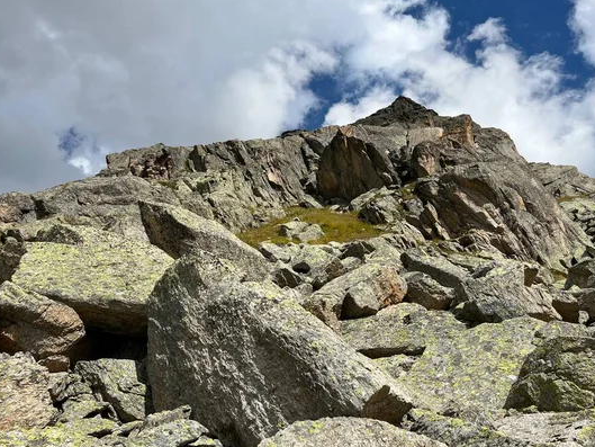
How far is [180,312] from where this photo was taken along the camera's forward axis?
13609 millimetres

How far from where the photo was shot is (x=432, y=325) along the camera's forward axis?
19589 millimetres

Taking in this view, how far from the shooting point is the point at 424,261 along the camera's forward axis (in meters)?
28.2

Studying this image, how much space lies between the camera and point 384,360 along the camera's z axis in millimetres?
17771

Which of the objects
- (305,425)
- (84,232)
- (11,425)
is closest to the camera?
(305,425)

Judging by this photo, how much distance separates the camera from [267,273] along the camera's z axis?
21.6m

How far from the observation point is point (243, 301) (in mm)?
12786

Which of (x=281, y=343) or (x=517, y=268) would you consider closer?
(x=281, y=343)

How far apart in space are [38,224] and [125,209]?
33.3 feet

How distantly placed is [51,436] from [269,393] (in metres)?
4.35

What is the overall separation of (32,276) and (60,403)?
4336mm

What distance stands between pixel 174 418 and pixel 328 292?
1071cm

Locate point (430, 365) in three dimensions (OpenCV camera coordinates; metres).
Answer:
(4.24, 4.53, 16.95)

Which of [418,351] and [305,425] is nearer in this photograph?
[305,425]

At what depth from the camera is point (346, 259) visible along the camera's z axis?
1356 inches

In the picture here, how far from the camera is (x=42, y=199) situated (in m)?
72.5

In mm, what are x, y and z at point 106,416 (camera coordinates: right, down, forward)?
(-4793, 4828, 13459)

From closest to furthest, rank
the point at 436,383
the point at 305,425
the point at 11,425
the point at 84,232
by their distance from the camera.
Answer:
1. the point at 305,425
2. the point at 11,425
3. the point at 436,383
4. the point at 84,232

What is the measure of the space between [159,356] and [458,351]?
964 centimetres

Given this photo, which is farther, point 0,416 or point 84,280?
point 84,280

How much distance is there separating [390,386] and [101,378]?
767cm

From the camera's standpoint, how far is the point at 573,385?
13315 millimetres

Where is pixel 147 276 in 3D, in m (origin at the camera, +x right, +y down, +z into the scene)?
(-4.61, 1.63, 16.58)
